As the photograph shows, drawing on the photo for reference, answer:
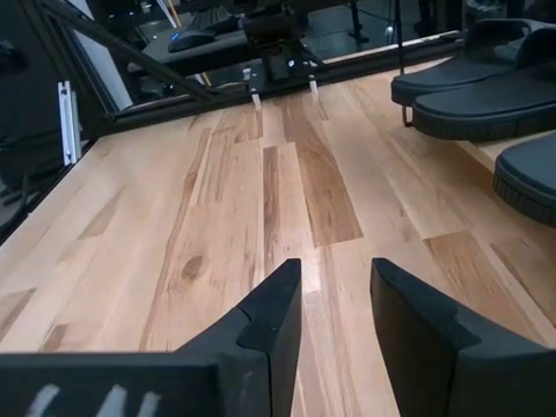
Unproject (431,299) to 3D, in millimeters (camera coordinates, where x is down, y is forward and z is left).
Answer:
(19, 76, -32)

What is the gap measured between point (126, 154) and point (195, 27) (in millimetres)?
623

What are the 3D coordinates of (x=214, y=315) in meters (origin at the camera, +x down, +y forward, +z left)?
(0.081, 0.286, 0.047)

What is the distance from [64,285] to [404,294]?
369 millimetres

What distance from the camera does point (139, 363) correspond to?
0.04 metres

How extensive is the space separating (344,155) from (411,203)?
13.1 cm

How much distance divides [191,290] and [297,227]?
0.11 meters

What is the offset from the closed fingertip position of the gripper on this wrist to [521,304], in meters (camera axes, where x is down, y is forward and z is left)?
(0.042, 0.120, -0.137)

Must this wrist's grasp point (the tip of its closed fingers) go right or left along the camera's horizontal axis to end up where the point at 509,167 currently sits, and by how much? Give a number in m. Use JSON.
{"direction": "right", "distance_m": 0.125}

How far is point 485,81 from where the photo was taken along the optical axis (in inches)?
13.83

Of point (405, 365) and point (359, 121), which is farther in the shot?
point (359, 121)

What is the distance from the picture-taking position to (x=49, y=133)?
2.531 feet

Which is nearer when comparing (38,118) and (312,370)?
(312,370)

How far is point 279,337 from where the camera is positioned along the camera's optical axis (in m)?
0.06

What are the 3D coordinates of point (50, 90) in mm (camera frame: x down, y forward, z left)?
(-222, 736, 428)

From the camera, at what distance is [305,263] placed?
12.15 inches

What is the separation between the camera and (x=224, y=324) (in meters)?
0.07

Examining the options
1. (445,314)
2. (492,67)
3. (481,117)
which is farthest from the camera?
(492,67)

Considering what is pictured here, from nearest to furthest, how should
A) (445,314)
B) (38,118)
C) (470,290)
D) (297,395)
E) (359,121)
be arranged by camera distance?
(445,314) < (297,395) < (470,290) < (359,121) < (38,118)

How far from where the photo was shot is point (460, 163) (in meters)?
0.37

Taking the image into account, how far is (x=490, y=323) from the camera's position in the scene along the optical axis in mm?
65

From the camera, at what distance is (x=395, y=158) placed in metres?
0.41

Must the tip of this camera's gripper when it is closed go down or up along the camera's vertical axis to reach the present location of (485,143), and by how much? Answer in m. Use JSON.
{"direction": "up", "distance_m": 0.073}

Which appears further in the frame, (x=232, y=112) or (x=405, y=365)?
(x=232, y=112)

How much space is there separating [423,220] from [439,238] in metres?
0.03

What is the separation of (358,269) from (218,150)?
0.33m

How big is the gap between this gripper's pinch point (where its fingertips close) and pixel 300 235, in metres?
0.23
